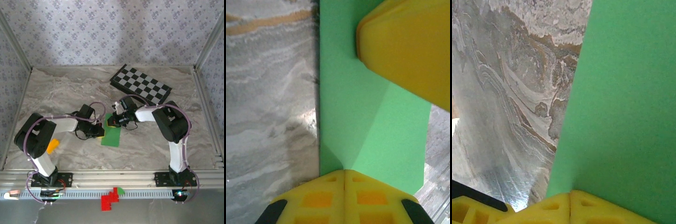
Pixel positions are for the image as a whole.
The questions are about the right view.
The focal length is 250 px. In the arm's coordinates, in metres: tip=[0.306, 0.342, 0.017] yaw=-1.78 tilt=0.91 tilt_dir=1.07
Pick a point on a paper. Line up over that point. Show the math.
Paper: at (669, 85)
Going straight down, the gripper lands at: (580, 200)
Offset right in the image ≈ 0.034 m
Offset up in the image ≈ 0.047 m
Image right, in the arm's axes = (cos(yaw), sin(yaw)) = (cos(-1.78), sin(-1.78)) = (-0.208, -0.978)
Image up, in the arm's axes = (-sin(yaw), cos(yaw)) = (0.978, -0.208)
Move = offset right · image right + offset up · image up = 0.034 · (-0.208, -0.978) + 0.047 · (0.978, -0.208) = (0.039, -0.043) m
New position = tip + move = (0.306, 0.342) + (0.039, -0.043) = (0.345, 0.299) m
Distance to move = √(0.039² + (-0.043)²) = 0.058 m
Lined up already (within 0.02 m)? 0.058 ≥ 0.02, so no
